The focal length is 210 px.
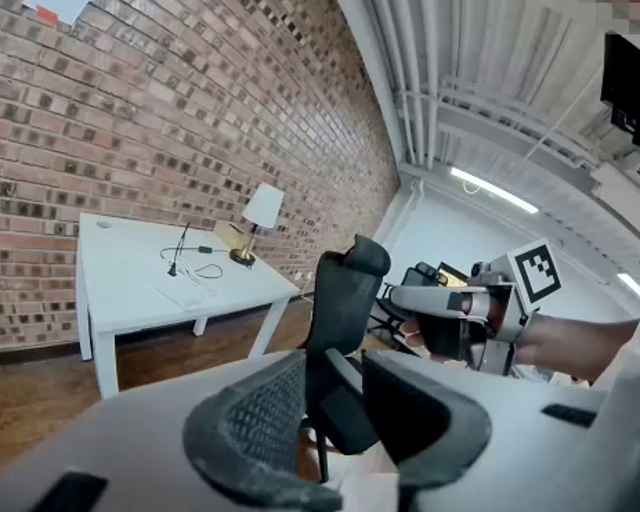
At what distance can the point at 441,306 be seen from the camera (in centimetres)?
19.2

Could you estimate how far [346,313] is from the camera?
3.362ft

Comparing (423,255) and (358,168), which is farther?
(423,255)

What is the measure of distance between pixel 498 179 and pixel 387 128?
2.062 meters

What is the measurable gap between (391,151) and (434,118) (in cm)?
95.7

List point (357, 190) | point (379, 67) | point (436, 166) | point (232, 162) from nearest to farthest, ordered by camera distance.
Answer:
point (232, 162) → point (379, 67) → point (357, 190) → point (436, 166)

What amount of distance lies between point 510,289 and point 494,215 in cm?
364.1

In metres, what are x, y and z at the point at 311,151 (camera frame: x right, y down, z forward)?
(-0.068, -0.769, 1.439)

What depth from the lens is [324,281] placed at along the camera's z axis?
0.909m

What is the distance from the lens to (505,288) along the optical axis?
163 millimetres

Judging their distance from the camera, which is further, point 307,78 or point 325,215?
point 325,215

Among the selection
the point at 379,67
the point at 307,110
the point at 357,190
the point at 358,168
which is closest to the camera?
the point at 307,110

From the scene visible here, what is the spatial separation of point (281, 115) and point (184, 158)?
1.969ft

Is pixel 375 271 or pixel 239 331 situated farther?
pixel 239 331

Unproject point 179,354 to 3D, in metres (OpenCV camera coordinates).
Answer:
(-0.873, 0.608, 1.099)

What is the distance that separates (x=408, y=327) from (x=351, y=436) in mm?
676

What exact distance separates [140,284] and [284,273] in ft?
5.105

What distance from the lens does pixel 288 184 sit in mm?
1443

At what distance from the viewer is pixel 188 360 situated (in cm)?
110.9

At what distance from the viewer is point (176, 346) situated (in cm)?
113.5

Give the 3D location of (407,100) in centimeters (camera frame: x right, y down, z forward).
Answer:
(85.5, -156.9, 169.3)

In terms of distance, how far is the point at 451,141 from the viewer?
2.537 m

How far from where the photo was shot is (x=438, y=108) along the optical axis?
185.6 cm
